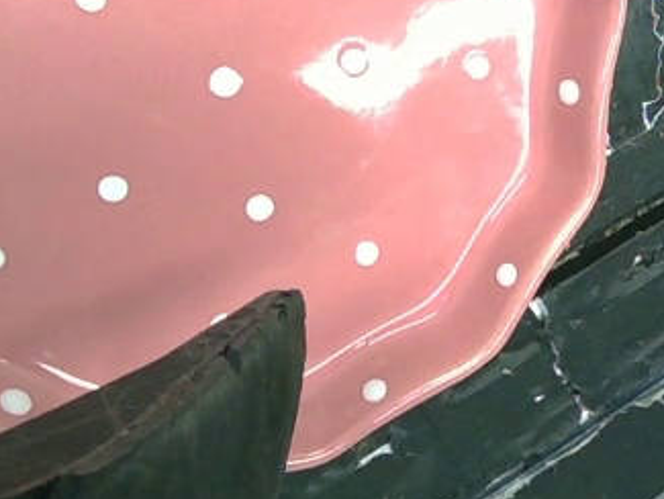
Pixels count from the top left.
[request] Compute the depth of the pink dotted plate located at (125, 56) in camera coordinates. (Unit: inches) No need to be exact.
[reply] About 8 in
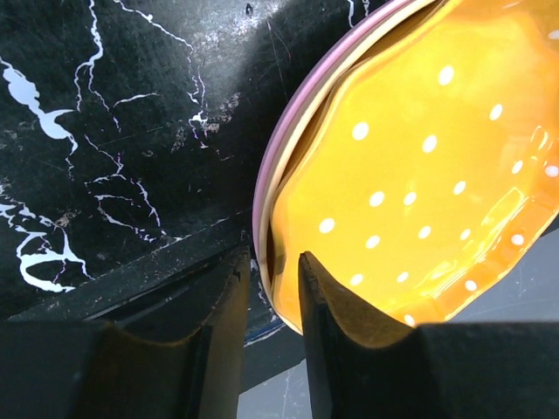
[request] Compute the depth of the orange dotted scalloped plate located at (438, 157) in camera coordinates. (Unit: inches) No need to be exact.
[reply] About 7 in
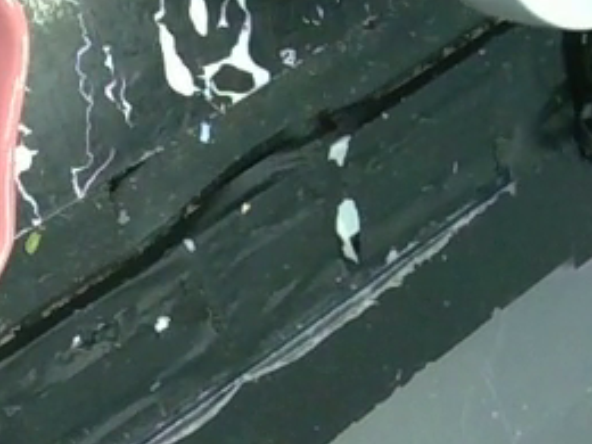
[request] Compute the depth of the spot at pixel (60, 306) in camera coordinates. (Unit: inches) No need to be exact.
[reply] About 13 in
